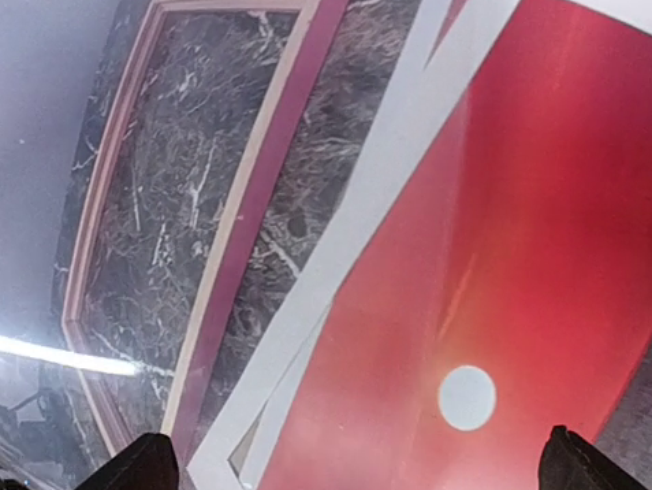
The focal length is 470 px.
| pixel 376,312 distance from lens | 0.205 m |
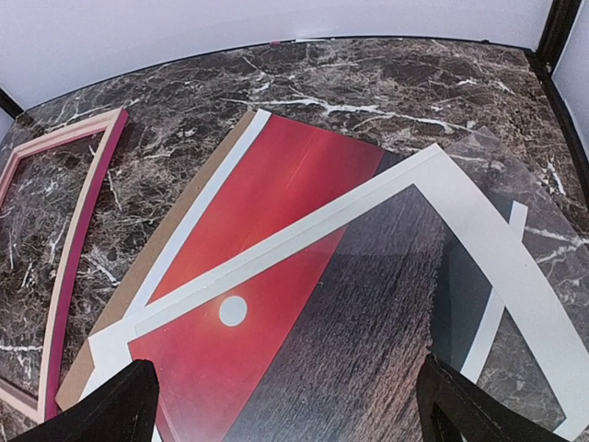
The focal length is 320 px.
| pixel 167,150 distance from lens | 0.362 m |
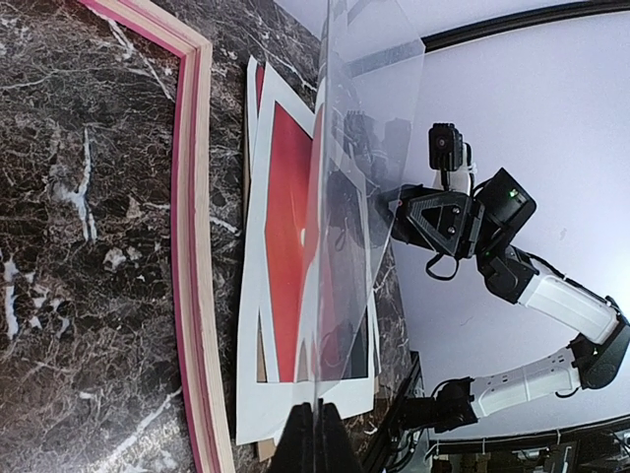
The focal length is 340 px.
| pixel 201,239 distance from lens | 0.222 m |
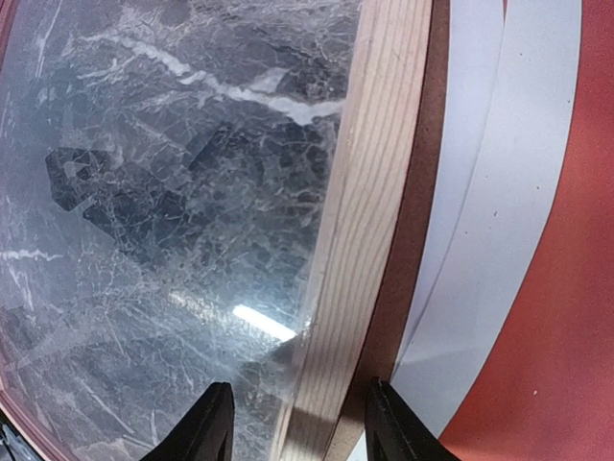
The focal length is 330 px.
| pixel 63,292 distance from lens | 0.153 m |
